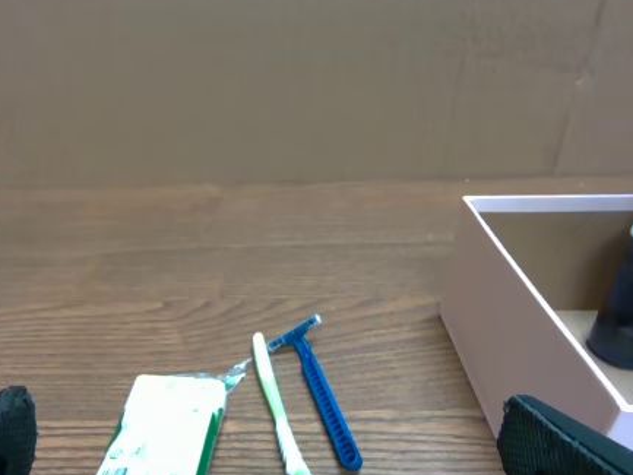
Horizontal and vertical move so the jaws point at the green toothbrush in inches? Roughly is fine.
Jog 1 in right and 6 in down.
Looking down the gripper's axis, how far ahead of the tips is the box at <541, 244> in inches? Roughly is fine.
Close to 9 in.
Fingertips: closer than 5 in to the blue razor?
no
How much reach is still needed along the approach axis to get level with the green toothbrush in inches? Roughly is fine.
Close to 4 in.
The box at <541, 244>, relative to the gripper: left side or right side?
I'd say right.
